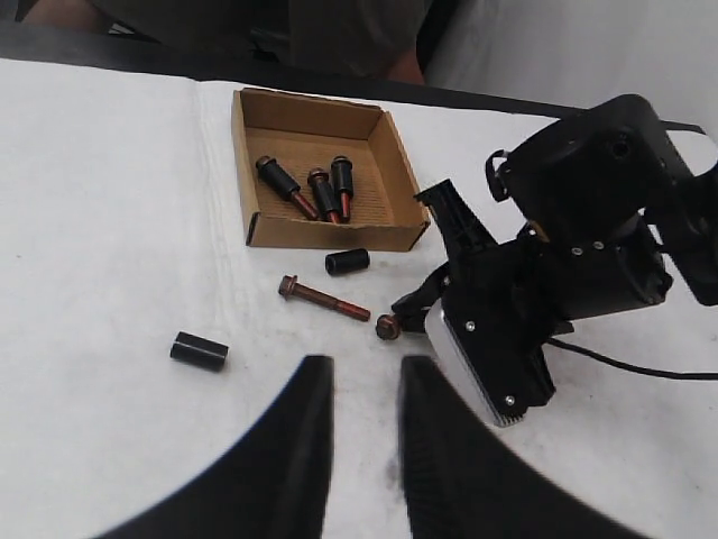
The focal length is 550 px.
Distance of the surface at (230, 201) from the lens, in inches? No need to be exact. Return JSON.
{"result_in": 18}

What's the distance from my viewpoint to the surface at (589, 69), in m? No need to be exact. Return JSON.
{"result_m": 1.10}

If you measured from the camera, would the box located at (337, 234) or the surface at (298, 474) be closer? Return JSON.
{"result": "surface at (298, 474)"}

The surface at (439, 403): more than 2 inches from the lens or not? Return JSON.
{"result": true}

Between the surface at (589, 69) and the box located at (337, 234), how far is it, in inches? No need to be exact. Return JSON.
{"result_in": 34}

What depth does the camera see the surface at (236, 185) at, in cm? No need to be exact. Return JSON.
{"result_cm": 48}

